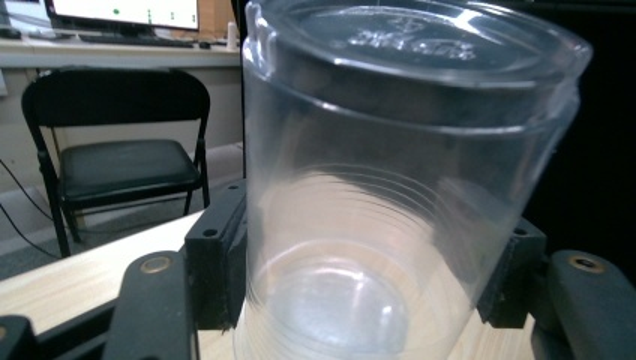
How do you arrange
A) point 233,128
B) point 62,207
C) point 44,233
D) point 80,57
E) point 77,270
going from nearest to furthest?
point 77,270 < point 62,207 < point 80,57 < point 44,233 < point 233,128

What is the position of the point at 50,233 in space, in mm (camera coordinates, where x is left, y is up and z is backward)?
(1029, -203, -1239)

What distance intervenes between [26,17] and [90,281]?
5.660 ft

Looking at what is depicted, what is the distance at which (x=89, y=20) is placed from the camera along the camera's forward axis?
4.881 feet

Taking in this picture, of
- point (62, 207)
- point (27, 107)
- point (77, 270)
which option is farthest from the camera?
point (62, 207)

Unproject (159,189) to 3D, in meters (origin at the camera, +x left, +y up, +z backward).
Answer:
(0.493, -0.029, -1.010)

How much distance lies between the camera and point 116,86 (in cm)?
82.1

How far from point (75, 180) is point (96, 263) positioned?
73.0 cm

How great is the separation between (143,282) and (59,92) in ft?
3.067

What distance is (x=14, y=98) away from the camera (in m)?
1.010

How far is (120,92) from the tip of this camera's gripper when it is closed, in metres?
0.924

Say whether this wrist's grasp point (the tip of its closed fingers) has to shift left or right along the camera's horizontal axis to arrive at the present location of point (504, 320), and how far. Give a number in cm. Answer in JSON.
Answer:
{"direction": "right", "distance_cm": 3.6}

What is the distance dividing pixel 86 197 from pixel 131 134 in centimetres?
47.8

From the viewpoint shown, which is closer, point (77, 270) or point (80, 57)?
point (77, 270)

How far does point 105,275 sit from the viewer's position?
0.344 metres

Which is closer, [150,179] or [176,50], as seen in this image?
[150,179]

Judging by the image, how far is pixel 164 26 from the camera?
166.3 cm

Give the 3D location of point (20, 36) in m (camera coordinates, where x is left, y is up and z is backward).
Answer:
(1.032, 0.497, -1.122)

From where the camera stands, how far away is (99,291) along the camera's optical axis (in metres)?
0.324

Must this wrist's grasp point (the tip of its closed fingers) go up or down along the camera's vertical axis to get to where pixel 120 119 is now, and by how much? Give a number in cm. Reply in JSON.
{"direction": "up", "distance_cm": 17.6}

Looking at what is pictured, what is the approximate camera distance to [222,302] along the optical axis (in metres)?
0.075

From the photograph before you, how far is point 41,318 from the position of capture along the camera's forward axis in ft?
0.950

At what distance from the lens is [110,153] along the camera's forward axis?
1.100 m

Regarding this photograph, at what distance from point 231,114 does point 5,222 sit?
0.976m

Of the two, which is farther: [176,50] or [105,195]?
[176,50]

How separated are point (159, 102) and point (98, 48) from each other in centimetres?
48.0

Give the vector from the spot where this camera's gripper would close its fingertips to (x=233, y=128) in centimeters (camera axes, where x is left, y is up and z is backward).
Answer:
(45.8, 28.2, -160.2)
